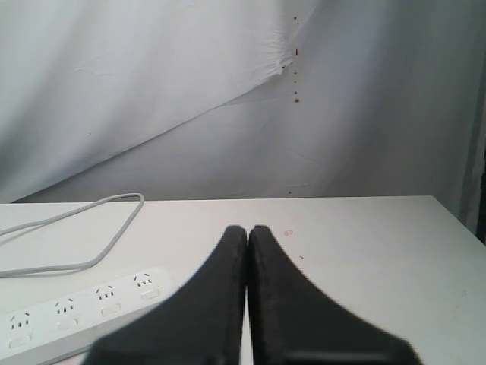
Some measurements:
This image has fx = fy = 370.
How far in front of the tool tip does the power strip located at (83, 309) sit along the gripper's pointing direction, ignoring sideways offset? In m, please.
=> 0.219 metres.
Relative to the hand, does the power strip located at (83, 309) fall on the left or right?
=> Going by the photo, left.
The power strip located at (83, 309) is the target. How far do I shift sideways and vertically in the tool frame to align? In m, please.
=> Go 0.165 metres to the left and 0.205 metres down.
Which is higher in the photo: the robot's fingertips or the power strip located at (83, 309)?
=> The robot's fingertips are higher in the photo.
